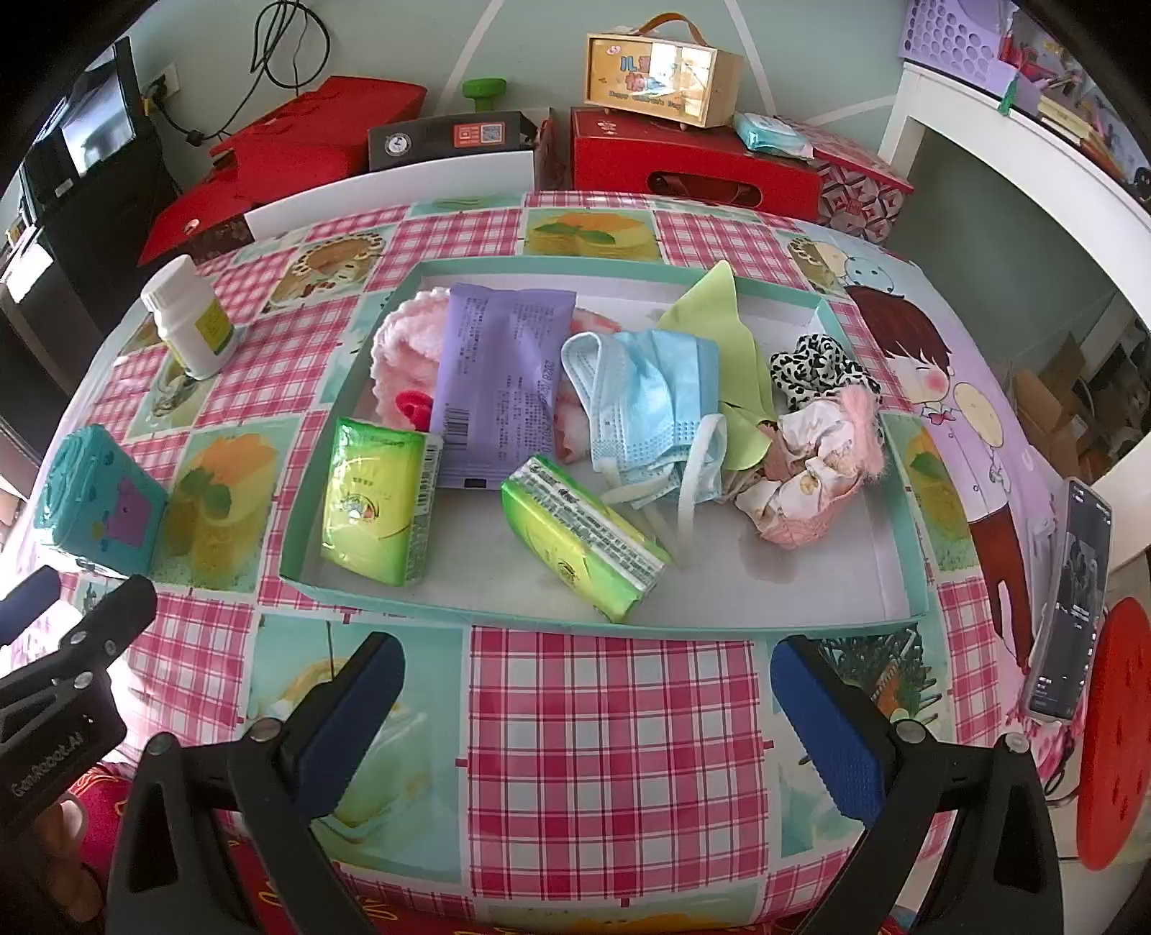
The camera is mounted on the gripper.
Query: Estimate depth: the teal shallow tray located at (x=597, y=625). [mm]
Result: Approximately 153 mm.
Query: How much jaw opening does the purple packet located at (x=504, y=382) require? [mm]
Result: About 55 mm, judging by the image.
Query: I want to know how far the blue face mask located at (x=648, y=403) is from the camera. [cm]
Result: I'd estimate 18.7 cm.
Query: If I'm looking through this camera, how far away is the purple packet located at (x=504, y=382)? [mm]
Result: The depth is 194 mm.
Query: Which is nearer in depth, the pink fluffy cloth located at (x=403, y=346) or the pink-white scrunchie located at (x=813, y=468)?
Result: Should be the pink-white scrunchie.
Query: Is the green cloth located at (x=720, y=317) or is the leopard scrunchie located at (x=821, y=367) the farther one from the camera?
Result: The green cloth, it's more distant.
